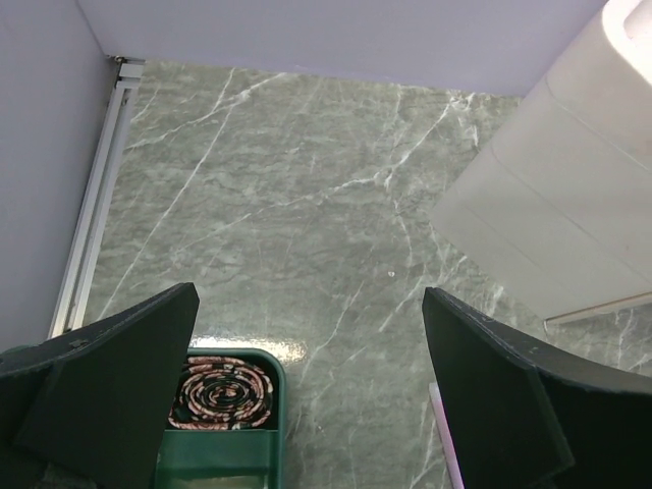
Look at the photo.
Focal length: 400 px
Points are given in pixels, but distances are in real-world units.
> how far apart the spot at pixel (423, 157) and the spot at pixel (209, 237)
It comes to 28.4cm.
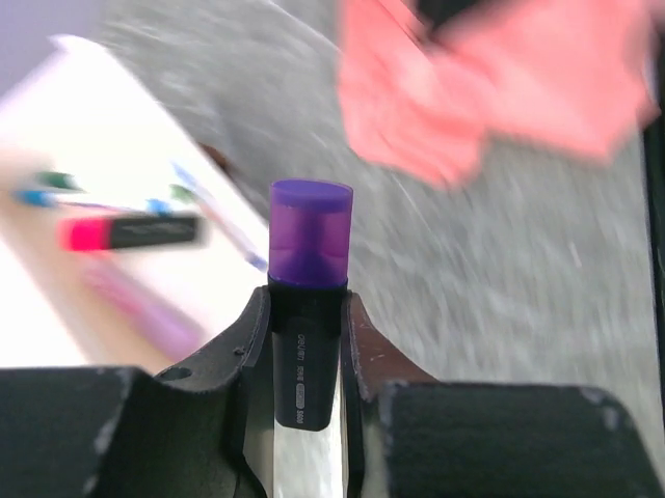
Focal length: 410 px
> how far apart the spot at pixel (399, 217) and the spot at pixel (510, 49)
It comes to 21.7cm.
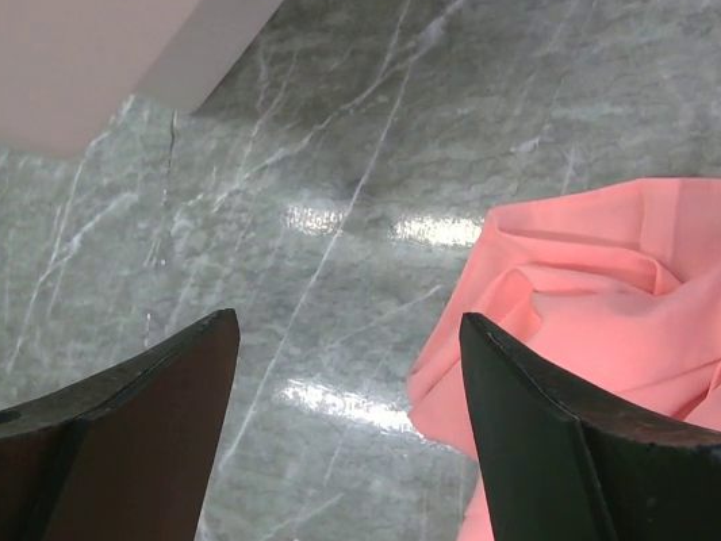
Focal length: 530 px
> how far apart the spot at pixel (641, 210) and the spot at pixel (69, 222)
It comes to 49.2cm.
